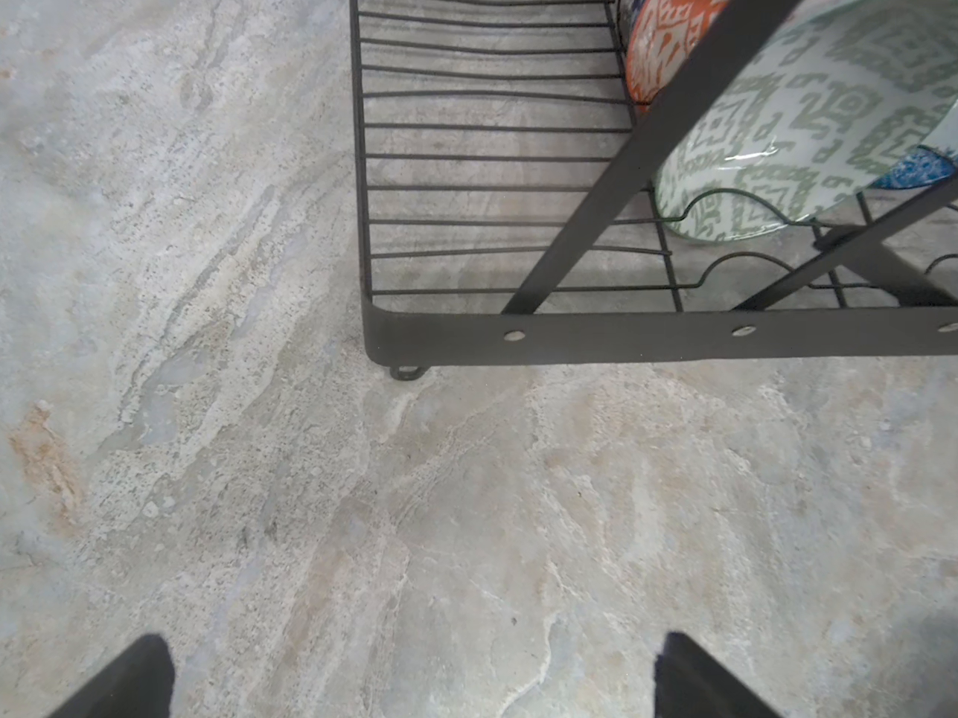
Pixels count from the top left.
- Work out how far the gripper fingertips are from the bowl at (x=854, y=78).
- 30.5 centimeters
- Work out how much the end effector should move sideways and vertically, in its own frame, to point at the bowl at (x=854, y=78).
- 20.6 centimeters right, then 9.7 centimeters up
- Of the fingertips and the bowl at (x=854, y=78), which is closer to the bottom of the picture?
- the fingertips
